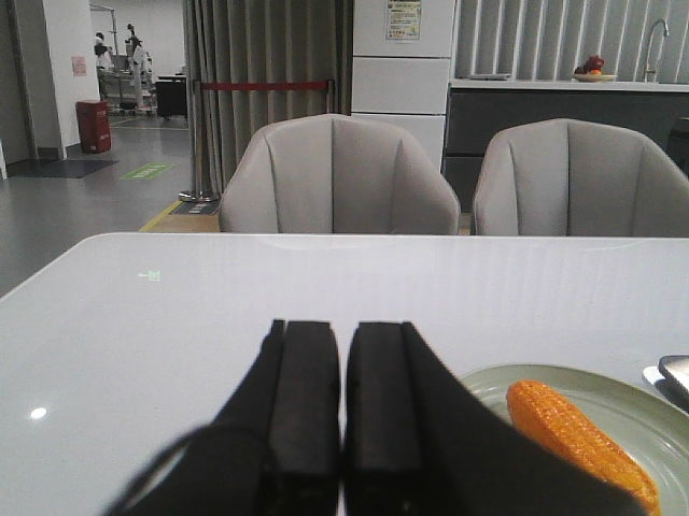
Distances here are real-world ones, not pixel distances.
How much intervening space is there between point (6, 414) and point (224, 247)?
0.427 m

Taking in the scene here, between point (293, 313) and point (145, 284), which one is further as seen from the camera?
point (145, 284)

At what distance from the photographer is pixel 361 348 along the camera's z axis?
0.333ft

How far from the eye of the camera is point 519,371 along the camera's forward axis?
44.8 cm

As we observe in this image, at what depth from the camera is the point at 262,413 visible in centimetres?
8.0

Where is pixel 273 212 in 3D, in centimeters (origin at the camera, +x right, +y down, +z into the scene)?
(-15.0, -4.6, 111.3)

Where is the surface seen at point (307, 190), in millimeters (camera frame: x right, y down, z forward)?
(-83, -94, 1150)

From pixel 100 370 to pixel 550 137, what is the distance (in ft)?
3.420

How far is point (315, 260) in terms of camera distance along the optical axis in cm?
77.9

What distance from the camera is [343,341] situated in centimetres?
55.1

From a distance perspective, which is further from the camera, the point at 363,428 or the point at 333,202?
the point at 333,202

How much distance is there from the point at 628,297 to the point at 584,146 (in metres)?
0.616

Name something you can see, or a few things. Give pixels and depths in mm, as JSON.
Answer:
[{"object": "corn", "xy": [576, 435], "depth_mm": 343}, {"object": "plate", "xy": [624, 399], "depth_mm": 421}]

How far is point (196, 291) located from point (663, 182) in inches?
38.30

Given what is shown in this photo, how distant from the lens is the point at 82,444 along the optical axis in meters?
0.397

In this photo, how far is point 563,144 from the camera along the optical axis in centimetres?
119.7

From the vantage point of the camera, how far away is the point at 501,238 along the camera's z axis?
89.2cm

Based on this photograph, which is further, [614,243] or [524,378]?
[614,243]
